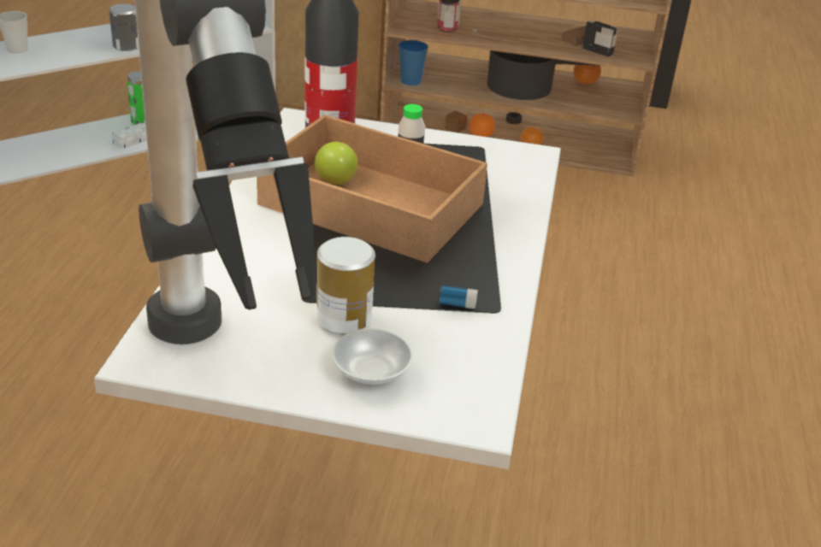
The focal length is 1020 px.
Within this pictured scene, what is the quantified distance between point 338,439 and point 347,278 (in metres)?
0.816

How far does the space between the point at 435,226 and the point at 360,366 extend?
0.282 meters

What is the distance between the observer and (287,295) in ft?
4.649

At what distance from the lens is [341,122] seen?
5.554 feet

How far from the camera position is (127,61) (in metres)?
3.462

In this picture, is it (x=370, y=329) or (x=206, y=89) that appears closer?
(x=206, y=89)

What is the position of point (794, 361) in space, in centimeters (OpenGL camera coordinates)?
(88.1, -20.1, -233.9)

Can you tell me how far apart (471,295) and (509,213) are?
27.9cm

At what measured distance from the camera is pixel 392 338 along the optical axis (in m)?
1.316

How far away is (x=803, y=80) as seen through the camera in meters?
3.687

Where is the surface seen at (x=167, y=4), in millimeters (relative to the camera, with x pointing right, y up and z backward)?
(-217, 240, -911)

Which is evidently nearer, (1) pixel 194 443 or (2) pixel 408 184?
(2) pixel 408 184

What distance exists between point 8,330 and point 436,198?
3.731ft

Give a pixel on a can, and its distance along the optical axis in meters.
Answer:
(345, 285), 1.299 meters

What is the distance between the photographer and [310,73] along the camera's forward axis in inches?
66.81

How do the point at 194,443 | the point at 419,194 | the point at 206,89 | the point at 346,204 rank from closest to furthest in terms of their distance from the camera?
1. the point at 206,89
2. the point at 346,204
3. the point at 419,194
4. the point at 194,443

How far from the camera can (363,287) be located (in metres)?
1.313

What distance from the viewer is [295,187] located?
88.9 cm
